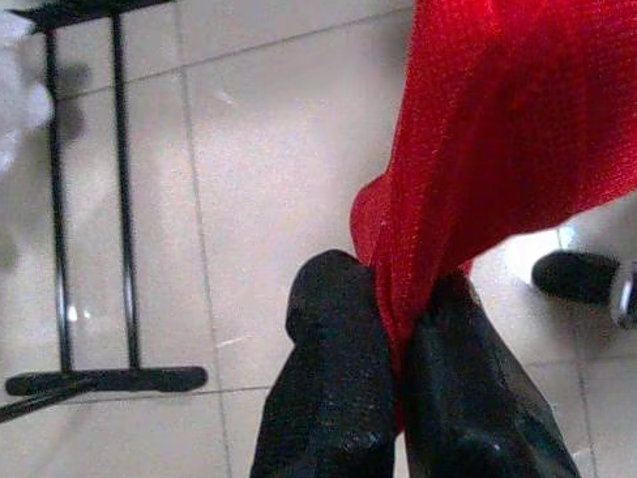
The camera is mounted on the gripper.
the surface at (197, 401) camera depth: 80.6 cm
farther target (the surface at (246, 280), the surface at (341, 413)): the surface at (246, 280)
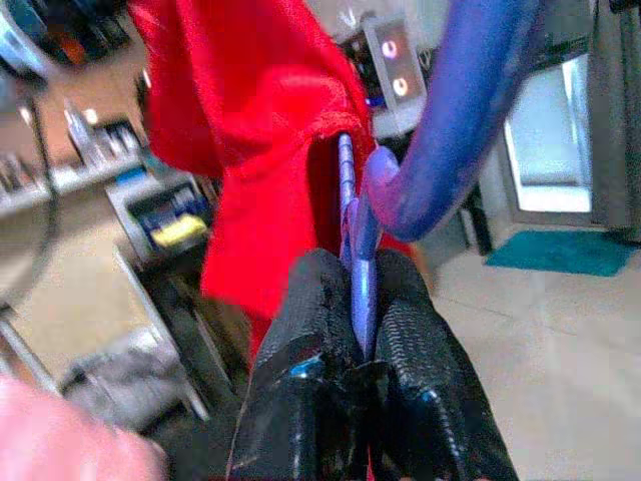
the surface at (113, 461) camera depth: 66.2 cm
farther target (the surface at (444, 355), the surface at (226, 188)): the surface at (226, 188)
